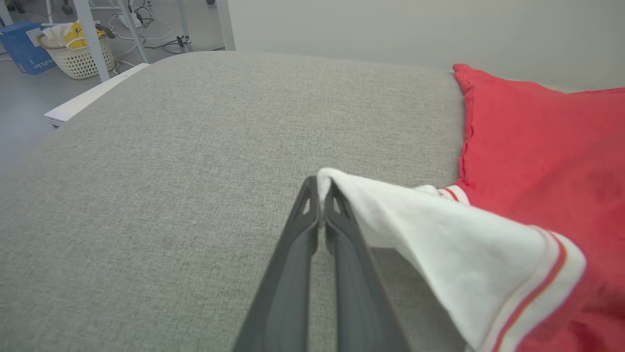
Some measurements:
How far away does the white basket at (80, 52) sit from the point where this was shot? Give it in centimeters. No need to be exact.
I'd say 98 centimeters.
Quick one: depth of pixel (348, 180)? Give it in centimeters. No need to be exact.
It's 9 centimeters away.
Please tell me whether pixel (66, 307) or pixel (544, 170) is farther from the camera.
My answer is pixel (544, 170).
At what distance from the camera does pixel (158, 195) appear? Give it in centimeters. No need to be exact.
I'd say 17 centimeters.
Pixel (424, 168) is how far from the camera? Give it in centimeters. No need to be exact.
The camera is 20 centimeters from pixel (424, 168).
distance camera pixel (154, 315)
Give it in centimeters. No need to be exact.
It's about 13 centimeters away.
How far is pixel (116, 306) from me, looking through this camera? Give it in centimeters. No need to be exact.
Roughly 13 centimeters from the viewpoint.
